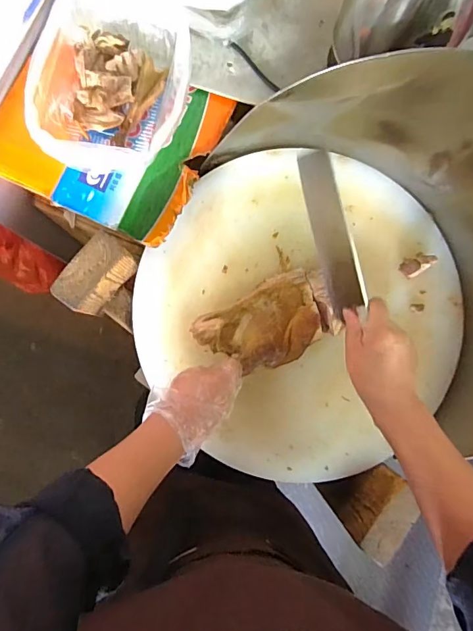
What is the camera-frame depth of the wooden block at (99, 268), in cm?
59.2
